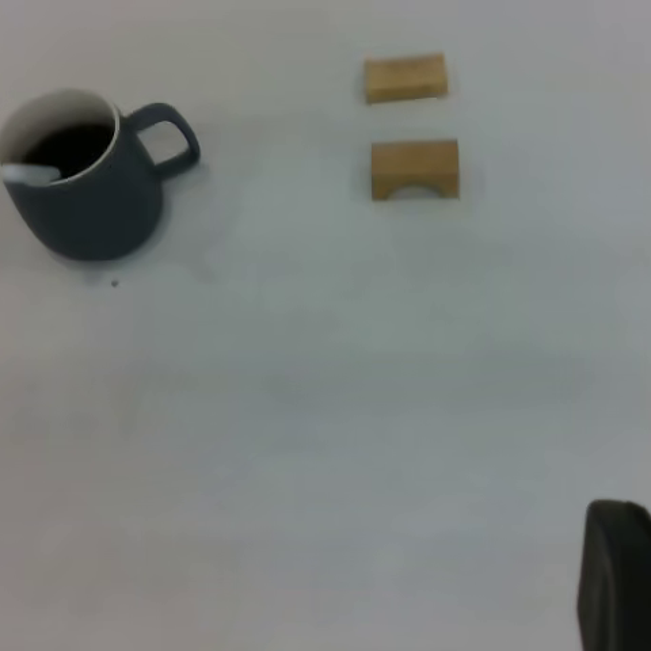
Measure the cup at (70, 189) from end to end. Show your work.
True size ~ 10.4 cm
Edge pixels: (39, 240), (120, 112)
Size in the image = sqrt((120 - 39)**2 + (240 - 112)**2) = 151 px
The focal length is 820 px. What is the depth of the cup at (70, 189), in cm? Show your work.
Distance from the camera = focal length * true size / size in the image = 820 * 10.4 / 151 = 56.5 cm
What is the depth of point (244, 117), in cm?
61.9
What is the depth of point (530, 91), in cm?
61.5
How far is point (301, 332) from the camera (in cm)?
53.3
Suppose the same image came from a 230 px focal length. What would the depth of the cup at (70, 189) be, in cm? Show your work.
Distance from the camera = focal length * true size / size in the image = 230 * 10.4 / 151 = 15.8 cm
